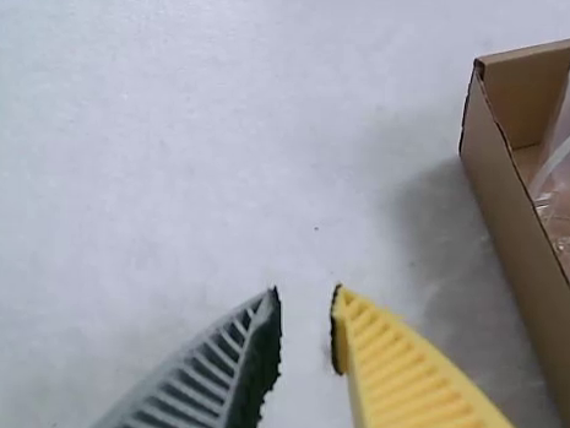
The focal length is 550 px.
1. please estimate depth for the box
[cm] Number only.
16.7
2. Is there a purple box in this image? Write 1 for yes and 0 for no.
0
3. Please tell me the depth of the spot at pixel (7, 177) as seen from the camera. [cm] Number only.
24.6
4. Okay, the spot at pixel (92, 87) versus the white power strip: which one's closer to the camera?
can't see any white power strip
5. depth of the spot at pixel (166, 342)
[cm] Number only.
19.8
